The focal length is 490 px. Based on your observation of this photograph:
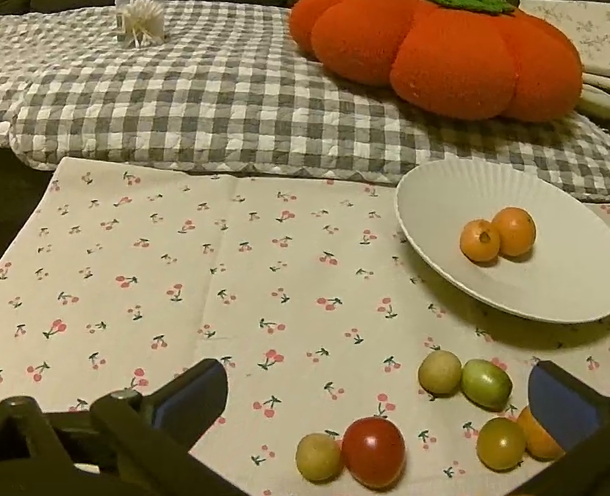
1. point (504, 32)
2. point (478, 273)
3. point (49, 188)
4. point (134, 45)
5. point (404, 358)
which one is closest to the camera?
point (404, 358)

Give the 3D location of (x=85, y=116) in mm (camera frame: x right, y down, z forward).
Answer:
(-226, -131, 453)

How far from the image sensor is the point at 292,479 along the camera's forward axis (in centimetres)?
24.2

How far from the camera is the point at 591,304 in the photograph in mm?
323

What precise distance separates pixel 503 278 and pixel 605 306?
0.09 metres

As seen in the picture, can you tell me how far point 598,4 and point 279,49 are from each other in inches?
22.43

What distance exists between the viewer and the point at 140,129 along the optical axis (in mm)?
454

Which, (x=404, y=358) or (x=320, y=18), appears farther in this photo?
(x=320, y=18)

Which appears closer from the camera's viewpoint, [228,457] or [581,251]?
[228,457]

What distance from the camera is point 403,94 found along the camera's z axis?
460 mm

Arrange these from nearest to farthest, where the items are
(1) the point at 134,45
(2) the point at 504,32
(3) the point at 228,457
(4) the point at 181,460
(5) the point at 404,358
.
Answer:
1. (4) the point at 181,460
2. (3) the point at 228,457
3. (5) the point at 404,358
4. (2) the point at 504,32
5. (1) the point at 134,45

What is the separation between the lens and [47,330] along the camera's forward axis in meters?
0.30

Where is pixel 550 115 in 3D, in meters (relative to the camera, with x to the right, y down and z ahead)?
(0.262, -0.147, 0.474)

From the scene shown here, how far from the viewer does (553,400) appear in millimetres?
111

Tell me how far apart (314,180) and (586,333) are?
0.28 meters

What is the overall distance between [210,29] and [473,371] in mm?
619

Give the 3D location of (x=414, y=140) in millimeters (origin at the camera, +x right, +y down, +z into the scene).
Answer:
(108, -108, 475)

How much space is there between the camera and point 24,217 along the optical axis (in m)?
0.49

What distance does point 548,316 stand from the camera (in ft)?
0.98

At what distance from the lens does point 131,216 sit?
41.0cm

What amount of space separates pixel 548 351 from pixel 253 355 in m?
0.21

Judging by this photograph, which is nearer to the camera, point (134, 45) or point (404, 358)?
point (404, 358)

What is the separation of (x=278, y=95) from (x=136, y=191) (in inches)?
6.65
